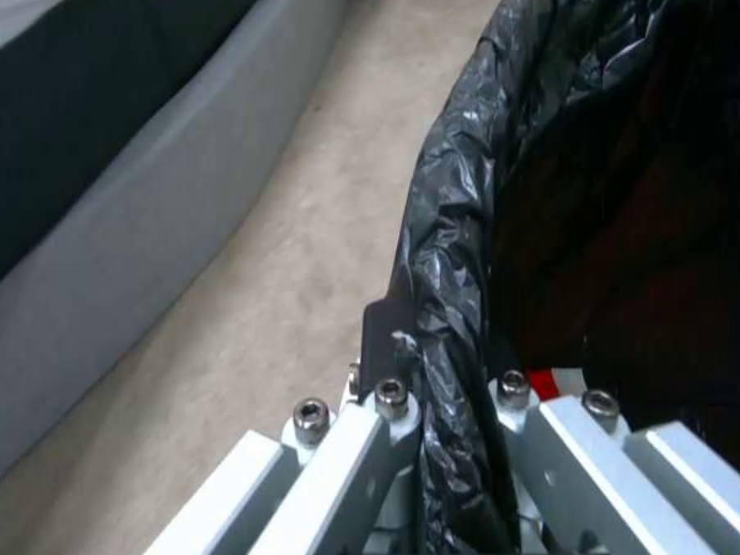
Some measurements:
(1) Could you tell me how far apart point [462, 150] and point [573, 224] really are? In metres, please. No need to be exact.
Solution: 0.10 meters
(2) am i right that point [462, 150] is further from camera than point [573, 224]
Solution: no
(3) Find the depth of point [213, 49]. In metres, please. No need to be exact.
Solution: 0.58 meters
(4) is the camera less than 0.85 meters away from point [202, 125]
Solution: yes
